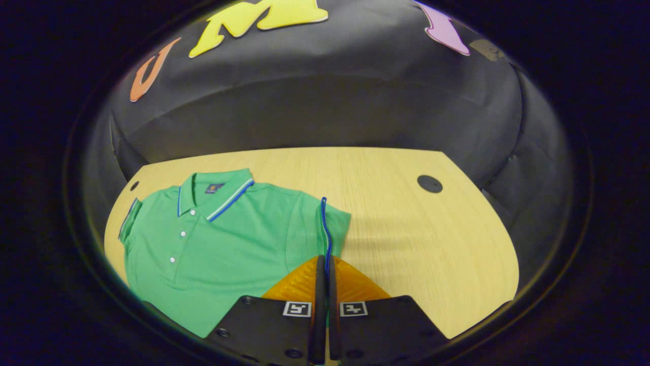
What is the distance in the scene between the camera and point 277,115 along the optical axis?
303mm

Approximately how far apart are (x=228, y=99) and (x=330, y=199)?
12.70 inches

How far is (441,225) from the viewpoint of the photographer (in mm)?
187

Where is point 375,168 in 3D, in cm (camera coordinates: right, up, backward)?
(9.5, 4.3, -30.4)

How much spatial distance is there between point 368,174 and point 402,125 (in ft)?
0.564

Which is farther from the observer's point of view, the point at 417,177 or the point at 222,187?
the point at 417,177

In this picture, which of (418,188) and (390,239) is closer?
(390,239)

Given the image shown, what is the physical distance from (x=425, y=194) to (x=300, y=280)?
0.247 metres

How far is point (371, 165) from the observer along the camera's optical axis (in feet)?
1.015

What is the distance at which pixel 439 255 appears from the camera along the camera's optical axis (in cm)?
15.0

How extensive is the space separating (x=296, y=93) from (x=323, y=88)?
0.054m

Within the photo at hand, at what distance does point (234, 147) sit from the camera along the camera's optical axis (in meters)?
0.358

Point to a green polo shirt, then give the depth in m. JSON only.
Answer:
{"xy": [228, 244], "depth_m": 0.166}

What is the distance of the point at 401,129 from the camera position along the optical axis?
33.2cm

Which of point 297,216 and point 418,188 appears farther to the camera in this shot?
point 418,188

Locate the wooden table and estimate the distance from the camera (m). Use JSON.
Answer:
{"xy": [407, 229], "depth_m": 0.191}

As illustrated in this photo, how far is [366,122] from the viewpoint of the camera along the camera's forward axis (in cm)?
32.2

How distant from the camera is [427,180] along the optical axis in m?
0.275

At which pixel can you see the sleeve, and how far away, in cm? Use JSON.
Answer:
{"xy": [333, 223], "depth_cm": 20.2}

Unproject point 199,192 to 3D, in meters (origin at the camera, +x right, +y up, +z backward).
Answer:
(-0.244, -0.010, -0.243)
